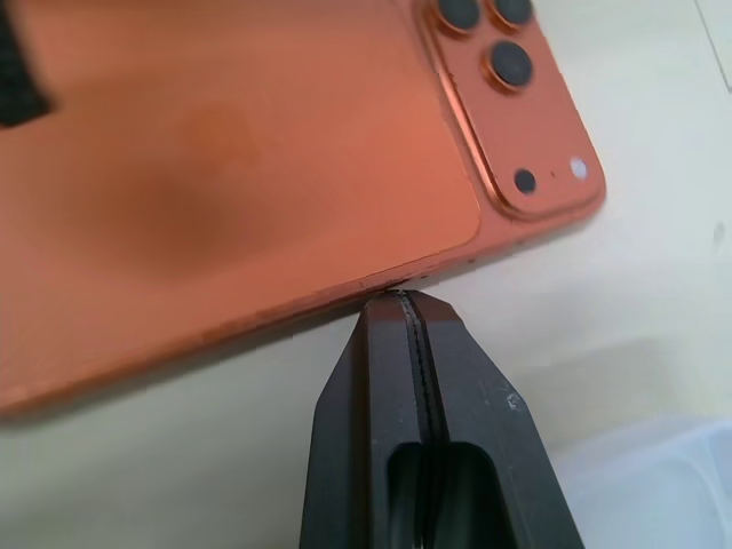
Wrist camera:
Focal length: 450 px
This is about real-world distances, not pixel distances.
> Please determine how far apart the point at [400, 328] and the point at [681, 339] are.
0.087 metres
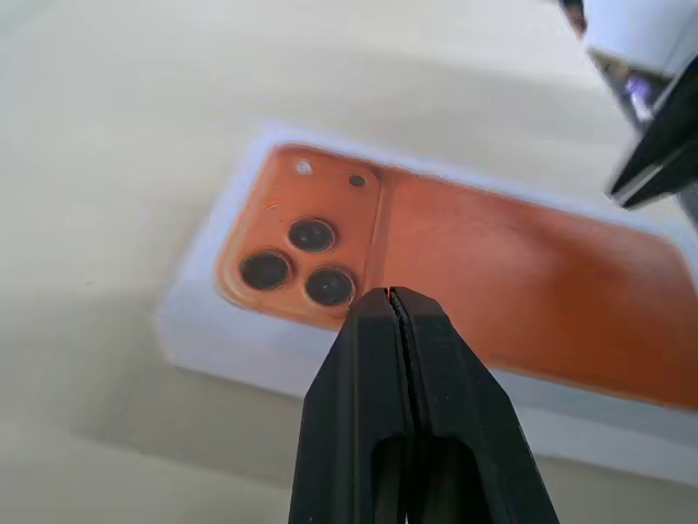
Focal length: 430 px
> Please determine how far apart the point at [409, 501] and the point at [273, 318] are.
0.058 metres
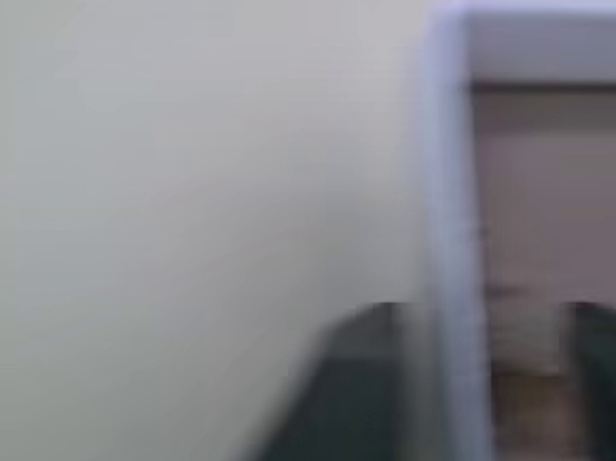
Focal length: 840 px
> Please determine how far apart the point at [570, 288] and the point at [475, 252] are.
0.013 metres
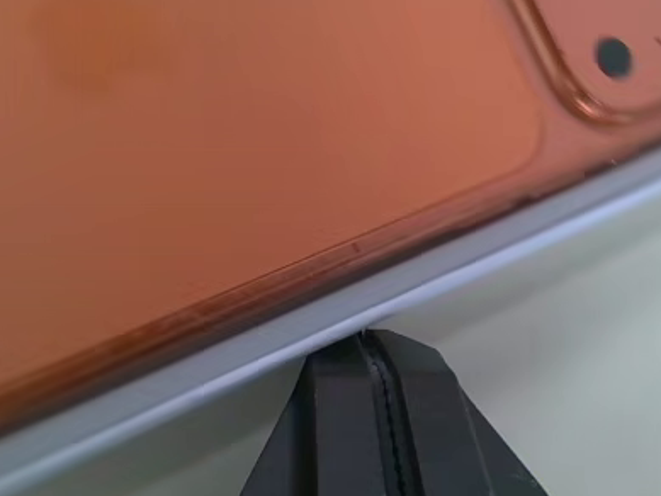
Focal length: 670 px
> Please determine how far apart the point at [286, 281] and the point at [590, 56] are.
0.056 metres
